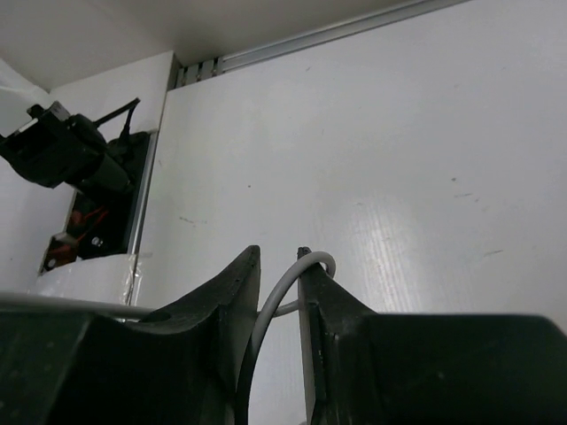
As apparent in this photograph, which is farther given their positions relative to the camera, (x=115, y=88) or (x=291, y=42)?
(x=115, y=88)

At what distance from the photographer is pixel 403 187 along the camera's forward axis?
14.49 inches

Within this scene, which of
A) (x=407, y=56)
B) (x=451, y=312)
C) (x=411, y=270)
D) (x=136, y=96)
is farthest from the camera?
(x=136, y=96)

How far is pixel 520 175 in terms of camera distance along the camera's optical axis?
33.8 centimetres

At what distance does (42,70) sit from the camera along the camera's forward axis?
64.8cm

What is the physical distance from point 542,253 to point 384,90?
0.849ft

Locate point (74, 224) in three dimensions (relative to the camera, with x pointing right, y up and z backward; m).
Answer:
(-0.297, -0.020, -0.473)

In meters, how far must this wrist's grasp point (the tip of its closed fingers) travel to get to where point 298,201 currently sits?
0.25

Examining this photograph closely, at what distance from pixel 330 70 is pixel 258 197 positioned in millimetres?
221

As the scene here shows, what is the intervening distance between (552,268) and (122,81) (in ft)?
2.23

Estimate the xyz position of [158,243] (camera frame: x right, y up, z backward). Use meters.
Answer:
(-0.163, -0.040, -0.424)

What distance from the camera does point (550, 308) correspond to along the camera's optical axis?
10.92 inches

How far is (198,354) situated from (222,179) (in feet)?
1.26

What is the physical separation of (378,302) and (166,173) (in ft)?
1.09

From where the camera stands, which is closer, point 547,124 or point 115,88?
point 547,124

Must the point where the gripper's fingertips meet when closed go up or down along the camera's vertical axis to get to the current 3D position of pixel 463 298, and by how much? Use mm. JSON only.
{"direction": "down", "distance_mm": 58}

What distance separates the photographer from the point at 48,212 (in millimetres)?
507

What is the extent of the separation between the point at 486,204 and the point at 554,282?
8.6 centimetres

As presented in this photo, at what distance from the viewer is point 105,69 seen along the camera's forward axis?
2.137 ft

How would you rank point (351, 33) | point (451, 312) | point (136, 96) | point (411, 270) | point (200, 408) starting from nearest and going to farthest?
point (200, 408)
point (451, 312)
point (411, 270)
point (351, 33)
point (136, 96)

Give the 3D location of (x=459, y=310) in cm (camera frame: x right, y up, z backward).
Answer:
(14.4, -8.6, -29.5)

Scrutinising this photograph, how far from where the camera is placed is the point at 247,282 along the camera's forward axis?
0.12 meters

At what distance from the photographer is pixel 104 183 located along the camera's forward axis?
0.43 m

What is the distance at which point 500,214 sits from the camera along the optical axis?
325 millimetres

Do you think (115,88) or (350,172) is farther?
(115,88)

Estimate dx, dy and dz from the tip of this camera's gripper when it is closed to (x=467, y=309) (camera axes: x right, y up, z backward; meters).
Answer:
(0.156, -0.066, -0.145)

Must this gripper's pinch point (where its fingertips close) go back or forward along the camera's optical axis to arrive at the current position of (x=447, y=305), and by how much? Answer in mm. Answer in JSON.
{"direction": "forward", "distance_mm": 151}
